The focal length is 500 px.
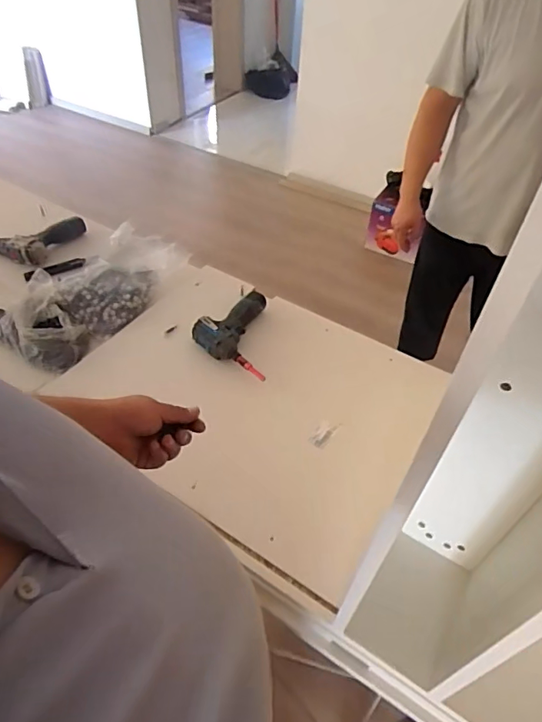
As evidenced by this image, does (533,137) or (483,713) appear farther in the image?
(533,137)

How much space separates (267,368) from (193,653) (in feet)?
2.657

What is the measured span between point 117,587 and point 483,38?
1.398 m

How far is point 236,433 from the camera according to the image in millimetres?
988

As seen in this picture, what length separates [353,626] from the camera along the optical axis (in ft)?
2.414

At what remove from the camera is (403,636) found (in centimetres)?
74.7

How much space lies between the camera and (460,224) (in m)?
1.470

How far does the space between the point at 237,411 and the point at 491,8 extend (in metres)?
1.095

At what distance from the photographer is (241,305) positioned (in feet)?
3.946

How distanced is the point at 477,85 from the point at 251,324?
0.836m

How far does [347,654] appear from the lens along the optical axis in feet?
2.494

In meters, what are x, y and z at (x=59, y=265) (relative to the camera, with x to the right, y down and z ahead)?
(-0.580, -0.262, 1.358)

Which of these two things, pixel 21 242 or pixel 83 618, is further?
pixel 21 242

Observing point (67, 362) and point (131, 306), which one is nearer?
point (67, 362)

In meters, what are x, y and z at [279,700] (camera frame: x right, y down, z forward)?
(0.022, 0.896, 1.345)

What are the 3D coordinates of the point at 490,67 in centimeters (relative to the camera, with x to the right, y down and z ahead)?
(53.7, -72.0, 121.2)

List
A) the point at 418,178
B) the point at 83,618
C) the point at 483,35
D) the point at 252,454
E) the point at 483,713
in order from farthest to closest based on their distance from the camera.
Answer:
the point at 418,178 > the point at 483,35 > the point at 252,454 > the point at 483,713 > the point at 83,618

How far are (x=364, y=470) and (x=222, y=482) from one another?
25.6 centimetres

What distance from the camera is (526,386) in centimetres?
55.2

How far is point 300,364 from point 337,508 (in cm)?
36.7

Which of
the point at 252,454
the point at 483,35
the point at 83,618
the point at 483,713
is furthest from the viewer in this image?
the point at 483,35

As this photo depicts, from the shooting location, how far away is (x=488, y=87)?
124.1 cm

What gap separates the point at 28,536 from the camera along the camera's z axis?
0.856ft
